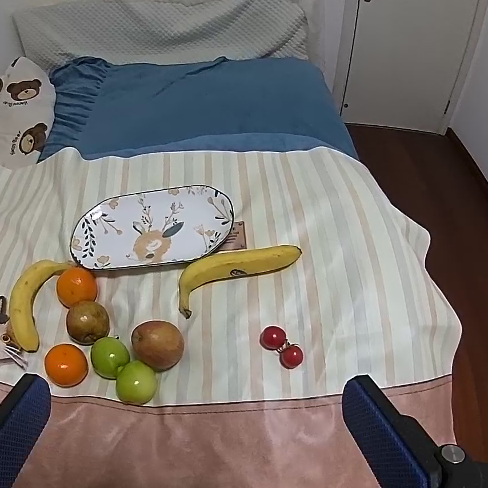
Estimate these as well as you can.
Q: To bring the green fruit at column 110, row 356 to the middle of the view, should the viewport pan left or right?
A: left
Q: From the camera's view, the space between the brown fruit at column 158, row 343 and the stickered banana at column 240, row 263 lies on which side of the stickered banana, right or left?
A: left
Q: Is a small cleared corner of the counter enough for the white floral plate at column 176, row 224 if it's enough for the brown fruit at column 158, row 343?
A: no
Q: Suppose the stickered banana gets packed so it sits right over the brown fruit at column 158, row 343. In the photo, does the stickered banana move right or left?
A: left
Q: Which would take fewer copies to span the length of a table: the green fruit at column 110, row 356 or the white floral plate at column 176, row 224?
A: the white floral plate
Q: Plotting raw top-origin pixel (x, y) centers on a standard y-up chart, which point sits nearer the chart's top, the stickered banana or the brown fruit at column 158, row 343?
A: the brown fruit
